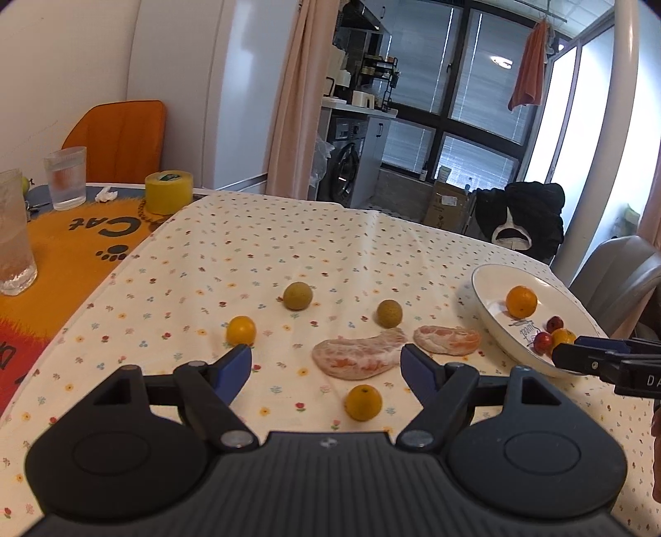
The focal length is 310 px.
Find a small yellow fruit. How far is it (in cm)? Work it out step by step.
Position in the image: (388, 312)
Endpoints: (376, 314), (402, 314)
Size in pixels = 402 − 376 = 26 px
Real size ≈ 2.5 cm
Distance = focal length × real size ÷ size in pixels = 310 × 2.5 ÷ 26 = 29.8 cm
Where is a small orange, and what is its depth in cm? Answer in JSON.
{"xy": [521, 299], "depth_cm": 32.2}
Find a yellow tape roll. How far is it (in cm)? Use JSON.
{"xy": [168, 191], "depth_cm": 39.9}
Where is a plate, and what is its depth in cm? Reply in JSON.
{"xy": [492, 282], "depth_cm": 36.4}
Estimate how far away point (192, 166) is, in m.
0.89
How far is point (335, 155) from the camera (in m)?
1.67
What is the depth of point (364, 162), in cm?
223.1
